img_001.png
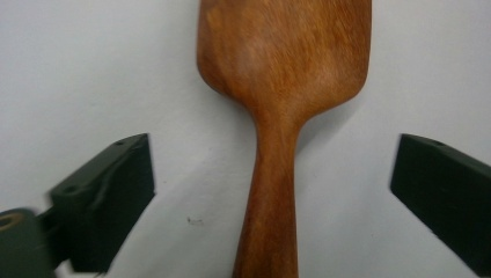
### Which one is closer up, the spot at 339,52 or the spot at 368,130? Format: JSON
{"answer": "spot at 339,52"}

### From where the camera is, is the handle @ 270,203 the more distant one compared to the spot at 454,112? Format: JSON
{"answer": false}

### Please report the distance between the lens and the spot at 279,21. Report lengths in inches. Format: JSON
{"answer_in": 3.8}

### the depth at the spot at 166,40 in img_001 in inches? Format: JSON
{"answer_in": 6.4}

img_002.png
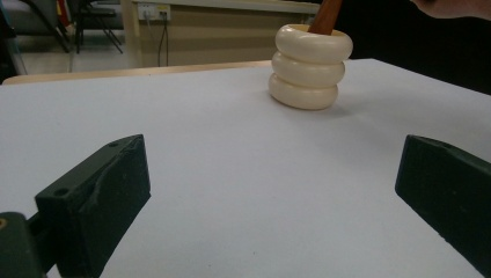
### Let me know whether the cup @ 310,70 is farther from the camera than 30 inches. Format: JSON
{"answer": false}

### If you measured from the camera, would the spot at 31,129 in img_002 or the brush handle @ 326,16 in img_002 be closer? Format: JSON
{"answer": "spot at 31,129 in img_002"}

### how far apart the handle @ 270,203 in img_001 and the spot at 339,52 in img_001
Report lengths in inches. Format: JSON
{"answer_in": 2.6}

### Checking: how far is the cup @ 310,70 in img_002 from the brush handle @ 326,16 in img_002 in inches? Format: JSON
{"answer_in": 2.9}

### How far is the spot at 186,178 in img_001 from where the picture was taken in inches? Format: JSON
{"answer_in": 5.4}

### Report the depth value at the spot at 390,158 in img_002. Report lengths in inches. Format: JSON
{"answer_in": 10.7}

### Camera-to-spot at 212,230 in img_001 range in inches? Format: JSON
{"answer_in": 5.2}

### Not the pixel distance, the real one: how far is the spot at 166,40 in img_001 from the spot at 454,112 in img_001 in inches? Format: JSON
{"answer_in": 7.6}

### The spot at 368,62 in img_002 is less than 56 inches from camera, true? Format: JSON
{"answer": true}

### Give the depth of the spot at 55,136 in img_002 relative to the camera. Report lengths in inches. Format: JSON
{"answer_in": 9.5}

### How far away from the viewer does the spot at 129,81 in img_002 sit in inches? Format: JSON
{"answer_in": 14.9}

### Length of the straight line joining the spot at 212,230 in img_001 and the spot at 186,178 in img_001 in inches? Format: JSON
{"answer_in": 1.2}

